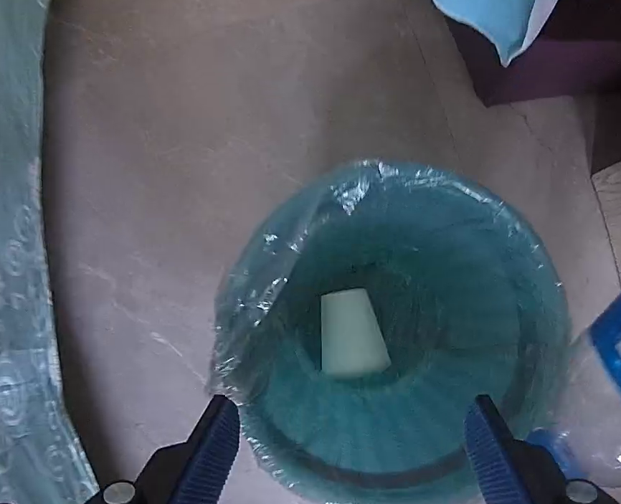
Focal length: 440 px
Is the spot at pixel x=40, y=422 in excess of 57 centimetres from the lens? Yes or no?
No.
In this picture, how far from the camera is the spot at pixel x=342, y=264?
Relative to the camera, the spot at pixel x=342, y=264 sits at a depth of 43.4 centimetres.
Less than 120 centimetres between the lens and the spot at pixel x=93, y=159? Yes or no?
Yes.
Could you check if the spot at pixel x=223, y=125 is closer to the camera than 30 centimetres? Yes or no?
No.
How far do you reckon the spot at pixel x=40, y=422 is from the spot at pixel x=338, y=16?
Between the spot at pixel x=40, y=422 and the spot at pixel x=338, y=16, the distance is 65.7 centimetres.
depth of the spot at pixel x=69, y=300
Looking through the camera, the spot at pixel x=69, y=300 is about 55.0 centimetres away.
The spot at pixel x=338, y=16 — depth?
The scene depth at the spot at pixel x=338, y=16 is 60.5 centimetres.
Tell me the distance from the viewpoint to the spot at pixel x=219, y=188.
The camera is separated from the spot at pixel x=219, y=188 by 57.0 centimetres.
